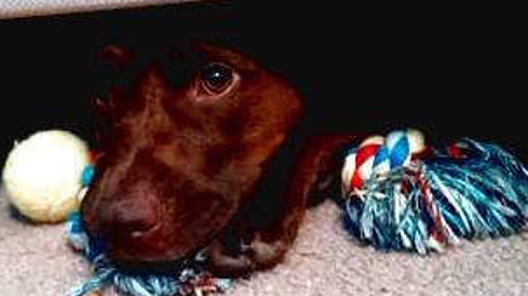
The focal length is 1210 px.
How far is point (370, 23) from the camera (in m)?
0.862
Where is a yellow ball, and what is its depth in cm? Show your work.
Pixel: (46, 174)
Edge pixels: (28, 218), (63, 131)
Size in the image = sqrt((63 - 28)^2 + (218 - 131)^2) = 94 px
Real size: about 6.5 cm
Distance from the camera = focal length * real size / size in the image = 1210 * 6.5 / 94 = 83.7 cm
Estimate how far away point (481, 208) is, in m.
0.746
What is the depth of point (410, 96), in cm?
84.6
